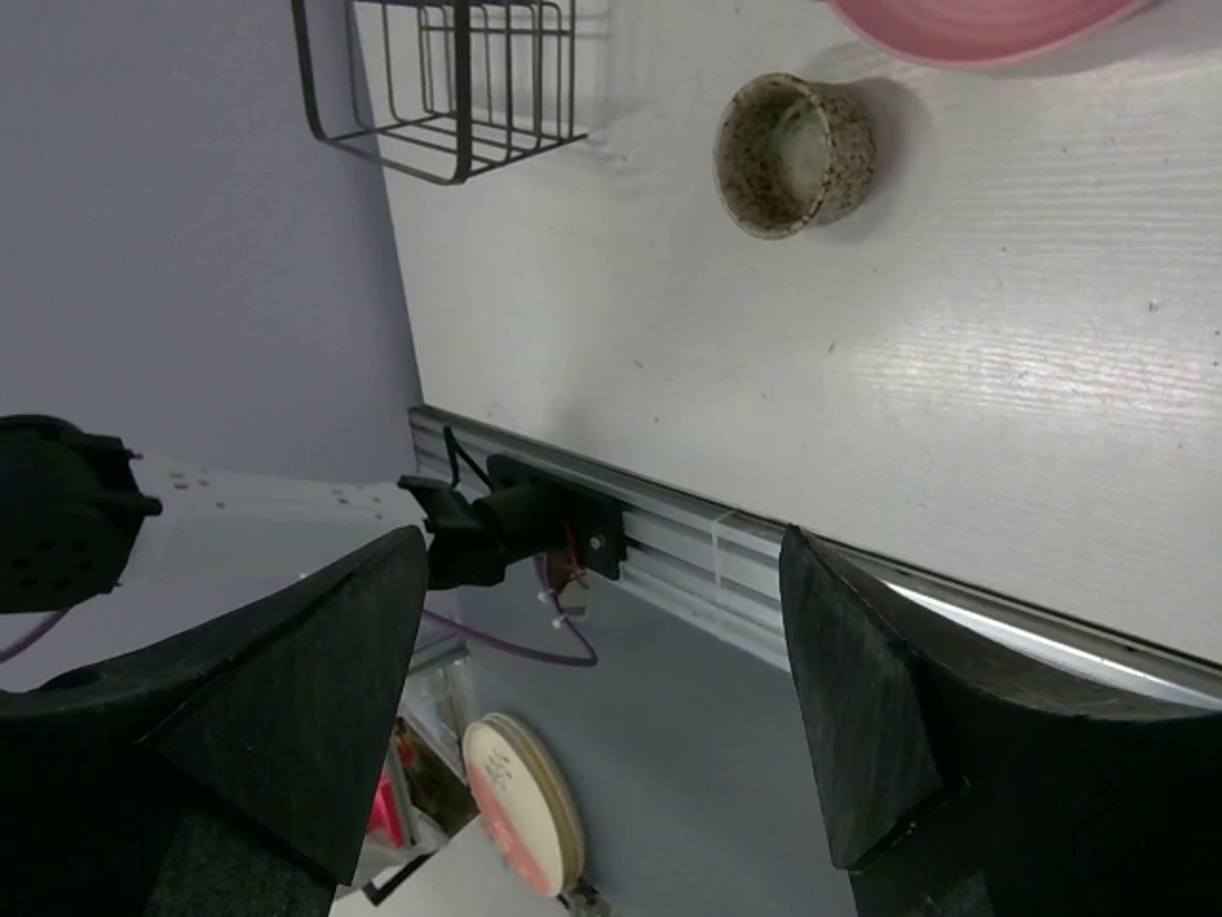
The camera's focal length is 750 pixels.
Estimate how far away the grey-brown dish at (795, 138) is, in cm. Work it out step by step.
Real size ≈ 7.6 cm
Edges: (715, 155), (873, 155)
Apparent size = 873 - 715 = 158 px
Depth = focal length · real size / apparent size = 750 · 7.6 / 158 = 36.1 cm
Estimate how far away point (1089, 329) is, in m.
0.295
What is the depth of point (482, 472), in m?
0.696
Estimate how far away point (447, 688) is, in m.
1.050
